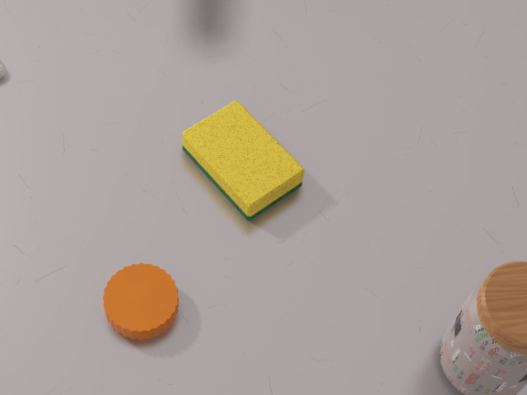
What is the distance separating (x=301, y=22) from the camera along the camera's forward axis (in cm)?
82.7

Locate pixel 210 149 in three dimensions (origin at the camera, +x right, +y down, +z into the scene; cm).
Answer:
(-4.4, -4.0, 71.0)

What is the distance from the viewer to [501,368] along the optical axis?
0.577 meters

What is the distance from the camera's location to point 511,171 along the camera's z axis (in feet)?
2.466

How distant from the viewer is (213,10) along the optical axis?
0.827 meters

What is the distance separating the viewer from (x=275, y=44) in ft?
2.655

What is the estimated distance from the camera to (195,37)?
80.7 cm

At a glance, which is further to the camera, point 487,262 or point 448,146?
point 448,146

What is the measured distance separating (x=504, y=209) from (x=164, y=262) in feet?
0.964

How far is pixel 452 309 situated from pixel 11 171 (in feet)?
1.249

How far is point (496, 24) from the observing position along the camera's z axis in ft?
2.771

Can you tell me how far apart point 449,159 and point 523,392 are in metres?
0.215

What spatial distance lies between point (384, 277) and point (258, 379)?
0.135 metres

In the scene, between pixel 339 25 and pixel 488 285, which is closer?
pixel 488 285

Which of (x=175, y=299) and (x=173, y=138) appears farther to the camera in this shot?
(x=173, y=138)

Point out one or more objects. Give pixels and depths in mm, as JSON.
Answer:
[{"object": "sponge", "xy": [242, 160], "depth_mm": 707}]

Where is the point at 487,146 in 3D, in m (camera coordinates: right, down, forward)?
(0.201, -0.046, 0.764)

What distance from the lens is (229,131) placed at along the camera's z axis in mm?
721
